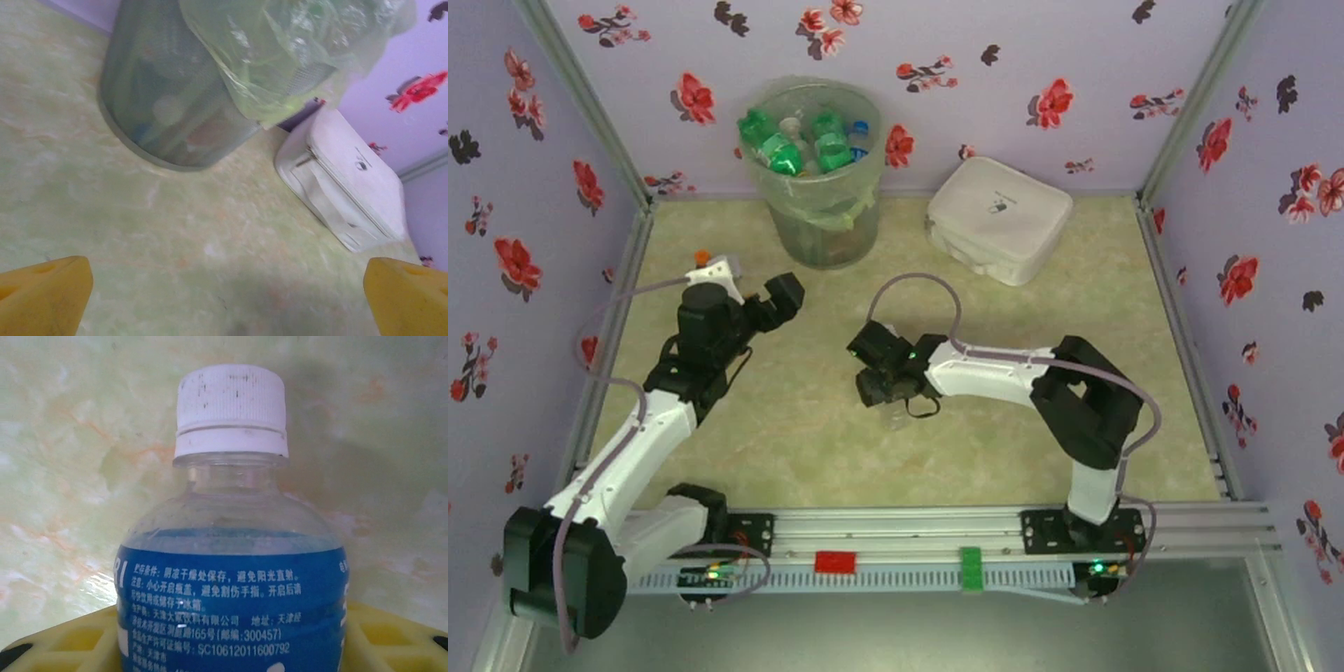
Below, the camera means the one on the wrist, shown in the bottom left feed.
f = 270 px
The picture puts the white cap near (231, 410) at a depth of 78 millimeters.
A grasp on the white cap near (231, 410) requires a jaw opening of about 34 millimeters.
